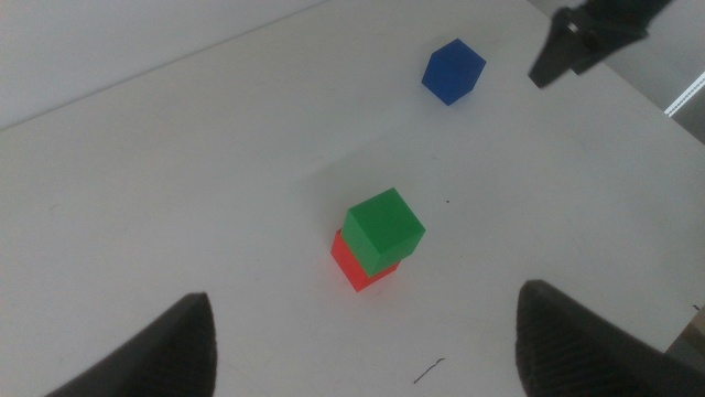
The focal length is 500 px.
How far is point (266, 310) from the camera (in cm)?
47.7
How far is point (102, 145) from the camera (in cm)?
55.3
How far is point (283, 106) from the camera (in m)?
0.617
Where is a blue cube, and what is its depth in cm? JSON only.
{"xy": [456, 65], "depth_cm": 62.6}
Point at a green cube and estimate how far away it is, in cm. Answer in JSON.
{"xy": [382, 227], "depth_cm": 42.9}
